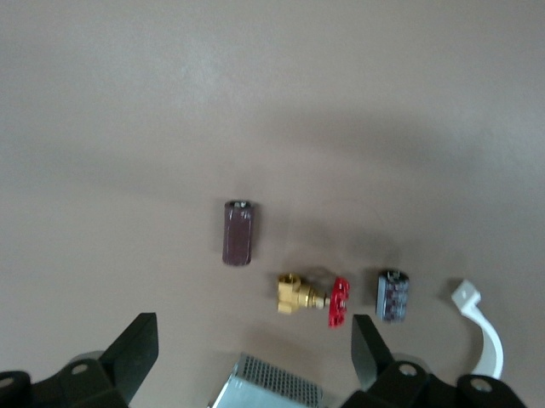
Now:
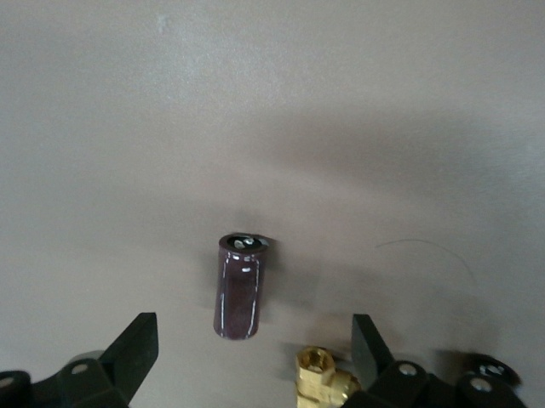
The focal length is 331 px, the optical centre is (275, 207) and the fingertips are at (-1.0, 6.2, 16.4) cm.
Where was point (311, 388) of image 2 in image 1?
[286, 295]
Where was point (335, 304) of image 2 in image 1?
[300, 243]
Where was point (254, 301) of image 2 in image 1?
[248, 242]
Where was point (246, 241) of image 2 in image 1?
[242, 204]
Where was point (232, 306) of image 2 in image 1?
[234, 244]
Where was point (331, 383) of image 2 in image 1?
[299, 291]
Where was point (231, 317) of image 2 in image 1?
[233, 251]
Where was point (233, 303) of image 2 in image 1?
[235, 242]
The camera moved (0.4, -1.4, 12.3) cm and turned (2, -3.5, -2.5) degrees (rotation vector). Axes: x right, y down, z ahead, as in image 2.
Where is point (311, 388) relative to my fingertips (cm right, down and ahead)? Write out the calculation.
In image 1: (286, 295)
Lens distortion: small
Without the rotation = (286, 295) rotated by (-2, 3.5, 2.5) degrees = (302, 309)
Shift in y = 309 − 388 = -79 px
Pixels from centre = 309 − 207 = 102 px
Depth = (focal length × move down − pixels from centre × move ahead) / shift = (331 × (-1.4) − 102 × 12.3) / (-79) = (-463.4 − 1254.6) / (-79) = -1718 / (-79) = 21.7 cm
Right of the camera = (x − centre x) × depth / focal length = (311 − 275) × 21.7 / 331 = 2.4 cm
Down from the camera = (y − centre y) × depth / focal length = (388 − 207) × 21.7 / 331 = 11.9 cm
Offset = (right, down, depth) − fingertips = (2.4, 11.9, 21.7) − (-1.0, 6.2, 16.4) = (3.4, 5.7, 5.3) cm
Between the fingers? no
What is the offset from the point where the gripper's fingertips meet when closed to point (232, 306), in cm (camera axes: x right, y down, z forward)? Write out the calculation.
In image 1: (234, 244)
Lens distortion: small
Without the rotation = (234, 244) rotated by (-2, 3.5, 2.5) degrees = (252, 254)
Shift in y = 254 − 306 = -52 px
Pixels from centre = 254 − 207 = 47 px
Depth = (focal length × move down − pixels from centre × move ahead) / shift = (331 × (-1.4) − 47 × 12.3) / (-52) = (-463.4 − 578.1) / (-52) = -1041.5 / (-52) = 20.0 cm
Right of the camera = (x − centre x) × depth / focal length = (232 − 275) × 20.0 / 331 = -2.6 cm
Down from the camera = (y − centre y) × depth / focal length = (306 − 207) × 20.0 / 331 = 6.0 cm
Offset = (right, down, depth) − fingertips = (-2.6, 6.0, 20.0) − (-1.0, 6.2, 16.4) = (-1.6, -0.2, 3.6) cm
Between the fingers? no
